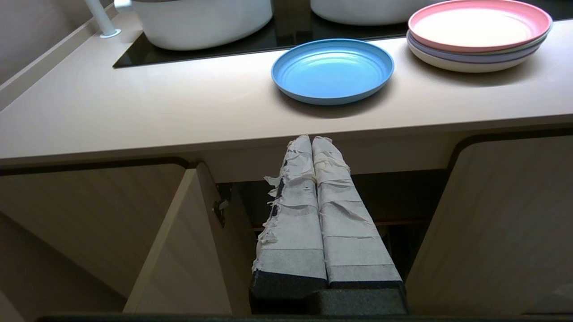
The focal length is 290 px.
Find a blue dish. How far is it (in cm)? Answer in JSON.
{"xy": [331, 72], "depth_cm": 50.1}
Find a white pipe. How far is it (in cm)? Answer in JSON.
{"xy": [110, 31], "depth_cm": 77.2}
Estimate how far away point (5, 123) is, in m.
0.519
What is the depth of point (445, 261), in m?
0.677
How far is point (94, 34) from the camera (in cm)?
79.9
